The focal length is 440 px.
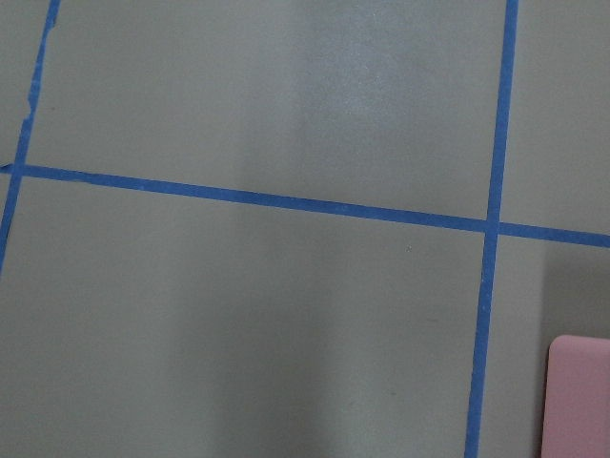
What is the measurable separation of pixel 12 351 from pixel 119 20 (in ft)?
0.974

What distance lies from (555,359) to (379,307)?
13.4 cm

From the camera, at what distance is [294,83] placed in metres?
0.374

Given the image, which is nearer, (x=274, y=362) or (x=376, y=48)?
(x=274, y=362)

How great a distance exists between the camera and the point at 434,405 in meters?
0.338

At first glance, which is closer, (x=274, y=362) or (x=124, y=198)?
(x=274, y=362)

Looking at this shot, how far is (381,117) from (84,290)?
0.284 metres

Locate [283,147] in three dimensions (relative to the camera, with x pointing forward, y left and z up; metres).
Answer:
(0.368, 0.019, 0.067)

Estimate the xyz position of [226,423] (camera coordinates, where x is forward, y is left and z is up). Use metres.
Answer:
(0.345, 0.062, -0.153)

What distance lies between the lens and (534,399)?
13.14 inches

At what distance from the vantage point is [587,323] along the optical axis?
1.109 feet

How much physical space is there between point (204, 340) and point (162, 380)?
46mm

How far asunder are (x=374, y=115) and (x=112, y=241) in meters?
0.241

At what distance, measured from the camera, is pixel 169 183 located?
0.370m

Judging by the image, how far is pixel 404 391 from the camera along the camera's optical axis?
340mm

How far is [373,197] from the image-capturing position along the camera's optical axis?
35.9cm

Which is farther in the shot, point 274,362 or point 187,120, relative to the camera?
point 187,120

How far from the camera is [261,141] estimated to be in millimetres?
370

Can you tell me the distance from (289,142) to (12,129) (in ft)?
0.797

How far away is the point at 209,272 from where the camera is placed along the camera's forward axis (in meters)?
0.359

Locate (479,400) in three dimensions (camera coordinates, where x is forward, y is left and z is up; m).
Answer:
(0.336, -0.133, -0.132)
